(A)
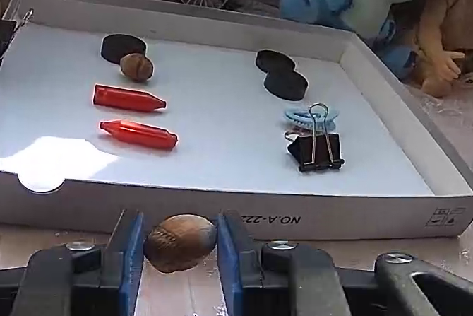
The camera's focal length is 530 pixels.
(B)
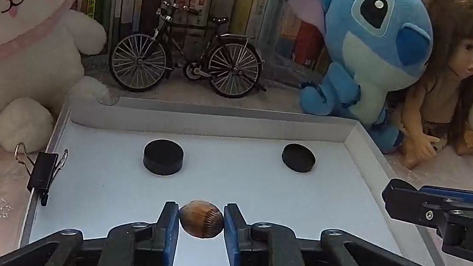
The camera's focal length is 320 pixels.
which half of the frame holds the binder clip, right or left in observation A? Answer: Right.
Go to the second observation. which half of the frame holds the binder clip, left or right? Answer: Left.
